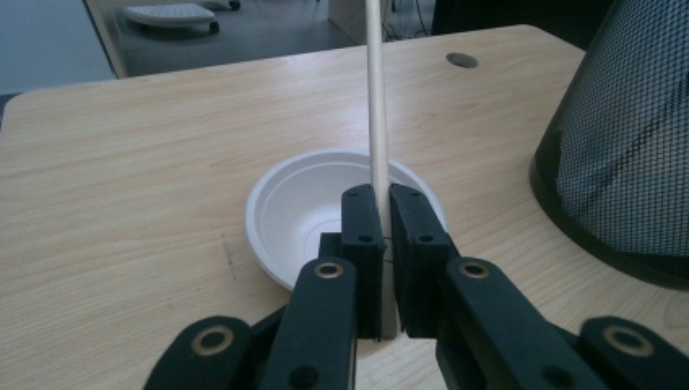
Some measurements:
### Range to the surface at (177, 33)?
Roughly 181.7 cm

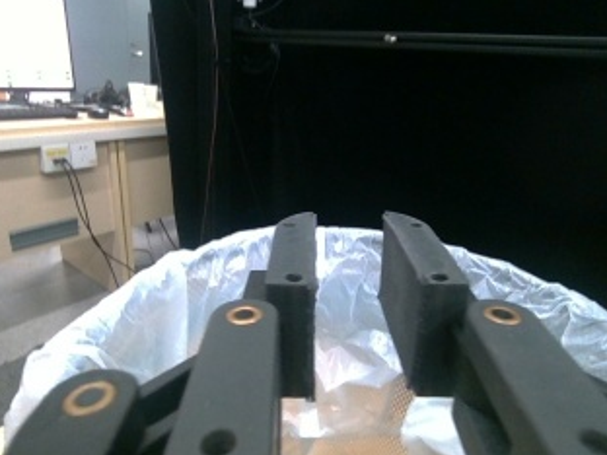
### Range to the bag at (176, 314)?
Roughly 21.5 cm

